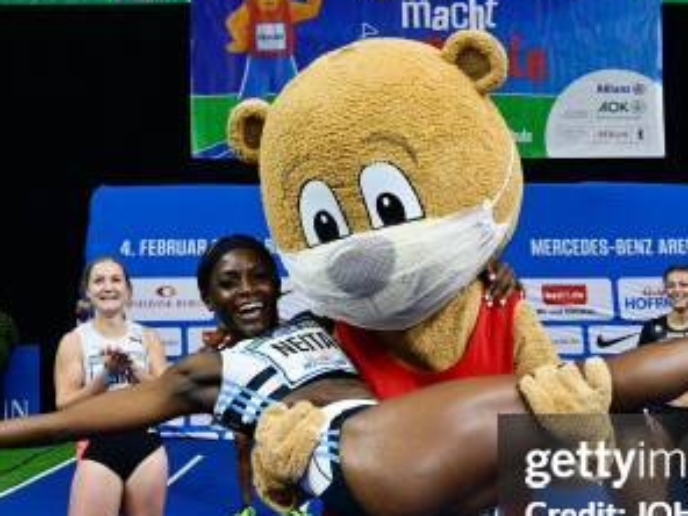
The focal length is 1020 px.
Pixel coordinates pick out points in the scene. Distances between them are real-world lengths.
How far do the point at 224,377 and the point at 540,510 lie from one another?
0.67 meters

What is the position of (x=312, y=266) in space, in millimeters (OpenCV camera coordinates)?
(-59, 16, 1951)

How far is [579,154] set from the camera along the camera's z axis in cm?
1127

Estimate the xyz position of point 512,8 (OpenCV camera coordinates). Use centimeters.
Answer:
(185, -272, 1128)

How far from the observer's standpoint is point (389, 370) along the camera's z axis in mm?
2042

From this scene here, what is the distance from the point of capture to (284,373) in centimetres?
194

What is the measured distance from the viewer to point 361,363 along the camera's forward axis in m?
2.06

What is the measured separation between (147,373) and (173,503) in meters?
4.99

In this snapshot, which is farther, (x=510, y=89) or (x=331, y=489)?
(x=510, y=89)

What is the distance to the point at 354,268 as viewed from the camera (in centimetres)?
187

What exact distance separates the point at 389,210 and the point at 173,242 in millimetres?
9387

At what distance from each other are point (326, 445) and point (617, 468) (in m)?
0.53

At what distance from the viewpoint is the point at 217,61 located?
37.2ft

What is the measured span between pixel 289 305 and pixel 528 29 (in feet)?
13.4

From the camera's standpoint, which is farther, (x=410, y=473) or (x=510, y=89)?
(x=510, y=89)

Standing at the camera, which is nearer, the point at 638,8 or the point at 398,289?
the point at 398,289

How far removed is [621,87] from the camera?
36.9 ft

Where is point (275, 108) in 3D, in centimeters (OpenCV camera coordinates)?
(-14, -30, 210)

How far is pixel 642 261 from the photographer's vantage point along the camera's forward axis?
10897mm

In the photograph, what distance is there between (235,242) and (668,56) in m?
12.4

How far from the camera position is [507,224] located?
80.3 inches
